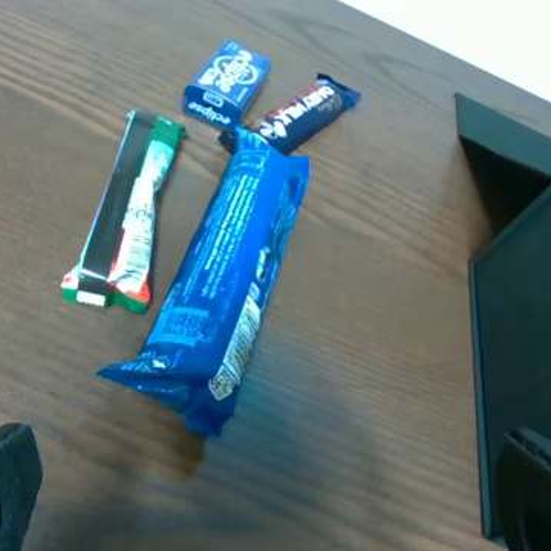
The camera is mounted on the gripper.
Query: Which way, up or down in the image, would the small blue packet @ x=219, y=92 have to slide to end up at the long blue packet @ x=185, y=369?
Result: Down
Query: Is the small blue packet @ x=219, y=92 narrower than 3 inches or not? Write 1 for yes and 0 for no.
Result: 1
Query: Would getting the small blue packet @ x=219, y=92 to the long blue packet @ x=185, y=369 involve moving it closer to the camera or farther from the camera?
Result: Closer
